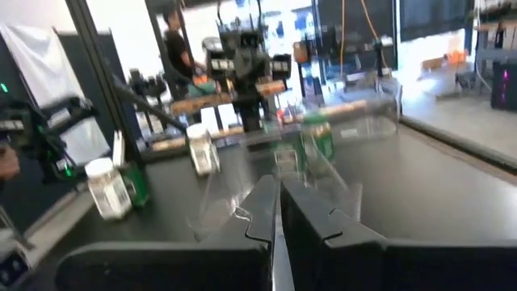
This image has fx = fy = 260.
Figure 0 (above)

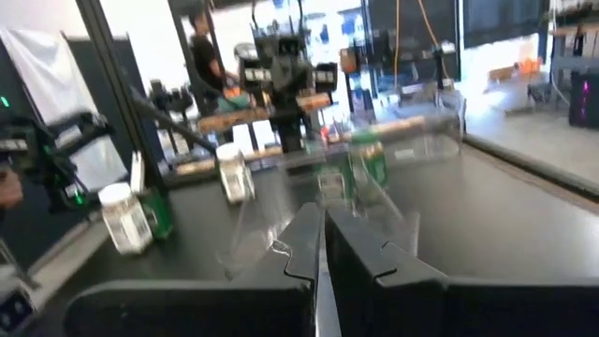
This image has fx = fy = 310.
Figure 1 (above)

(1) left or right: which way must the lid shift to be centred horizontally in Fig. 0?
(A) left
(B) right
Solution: (B) right
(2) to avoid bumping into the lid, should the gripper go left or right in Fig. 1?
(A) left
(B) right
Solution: (B) right
